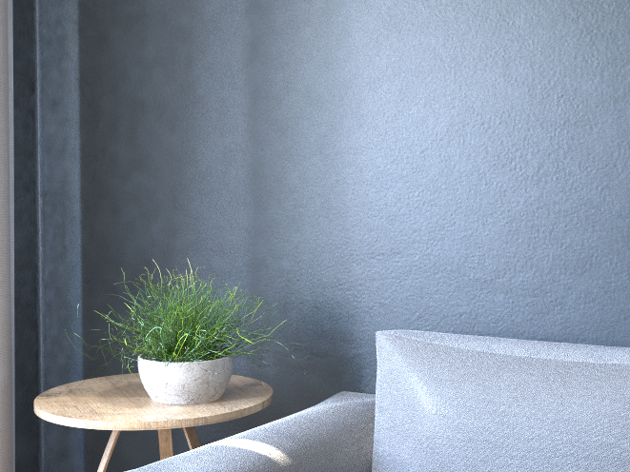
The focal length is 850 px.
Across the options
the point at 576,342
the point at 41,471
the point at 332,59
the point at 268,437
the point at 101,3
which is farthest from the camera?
the point at 41,471

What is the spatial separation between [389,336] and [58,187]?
1439 millimetres

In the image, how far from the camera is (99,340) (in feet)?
9.10

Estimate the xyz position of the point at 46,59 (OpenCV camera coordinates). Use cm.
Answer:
(-90, -59, 286)

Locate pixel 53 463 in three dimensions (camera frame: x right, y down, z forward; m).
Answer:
(-0.89, 0.78, 2.89)

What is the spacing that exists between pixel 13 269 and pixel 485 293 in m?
1.44

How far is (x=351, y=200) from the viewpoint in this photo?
230cm

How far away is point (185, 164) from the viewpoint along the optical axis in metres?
2.58

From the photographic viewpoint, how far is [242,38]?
2464 millimetres

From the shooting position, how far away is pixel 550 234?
2037 millimetres

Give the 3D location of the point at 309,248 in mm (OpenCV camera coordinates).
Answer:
(-16, 36, 2373)

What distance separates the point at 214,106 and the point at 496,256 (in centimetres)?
96

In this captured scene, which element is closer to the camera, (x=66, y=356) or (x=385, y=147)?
(x=385, y=147)

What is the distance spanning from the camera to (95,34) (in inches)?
108

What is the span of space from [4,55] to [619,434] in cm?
197

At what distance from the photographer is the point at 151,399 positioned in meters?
2.10

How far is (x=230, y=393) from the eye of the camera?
2.16 m

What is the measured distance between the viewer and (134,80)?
267cm

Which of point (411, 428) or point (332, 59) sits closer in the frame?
point (411, 428)

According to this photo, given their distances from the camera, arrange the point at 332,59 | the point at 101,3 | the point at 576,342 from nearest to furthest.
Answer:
the point at 576,342
the point at 332,59
the point at 101,3

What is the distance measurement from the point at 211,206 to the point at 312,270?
39cm

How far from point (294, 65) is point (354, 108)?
231mm

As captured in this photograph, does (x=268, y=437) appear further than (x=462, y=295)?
No
